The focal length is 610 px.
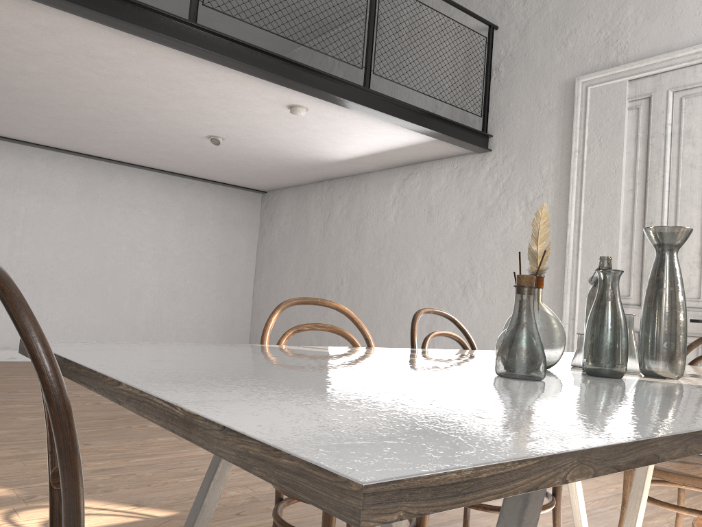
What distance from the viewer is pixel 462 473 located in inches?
18.5

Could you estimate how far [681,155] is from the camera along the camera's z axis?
438cm

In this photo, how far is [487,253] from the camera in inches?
221

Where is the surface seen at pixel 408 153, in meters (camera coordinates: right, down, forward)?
(0.57, -1.14, 6.03)

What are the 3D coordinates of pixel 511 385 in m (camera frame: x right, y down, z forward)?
(0.29, 0.21, 1.10)

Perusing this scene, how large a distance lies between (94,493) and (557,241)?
3.90m

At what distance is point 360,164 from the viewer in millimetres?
6652

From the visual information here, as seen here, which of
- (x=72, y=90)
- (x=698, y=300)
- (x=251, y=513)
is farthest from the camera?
(x=72, y=90)

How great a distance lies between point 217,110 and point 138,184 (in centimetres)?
309

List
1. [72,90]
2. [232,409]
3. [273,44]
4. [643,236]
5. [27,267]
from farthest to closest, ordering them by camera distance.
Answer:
[273,44], [27,267], [72,90], [643,236], [232,409]

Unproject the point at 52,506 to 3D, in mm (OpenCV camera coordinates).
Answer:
(-483, 384, 984)

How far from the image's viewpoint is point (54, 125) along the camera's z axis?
601 centimetres

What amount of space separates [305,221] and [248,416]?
7.40m

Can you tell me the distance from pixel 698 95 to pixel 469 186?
2.06 meters

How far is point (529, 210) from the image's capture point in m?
5.30

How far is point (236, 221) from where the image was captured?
28.3 feet

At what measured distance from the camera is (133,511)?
97.7 inches

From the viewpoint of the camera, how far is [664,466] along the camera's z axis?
203 centimetres

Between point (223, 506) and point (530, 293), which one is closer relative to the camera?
point (530, 293)

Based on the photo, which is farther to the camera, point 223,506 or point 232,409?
point 223,506

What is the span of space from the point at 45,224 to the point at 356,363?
6830 millimetres

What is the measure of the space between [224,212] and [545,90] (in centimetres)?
480

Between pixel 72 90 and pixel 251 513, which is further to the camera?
pixel 72 90
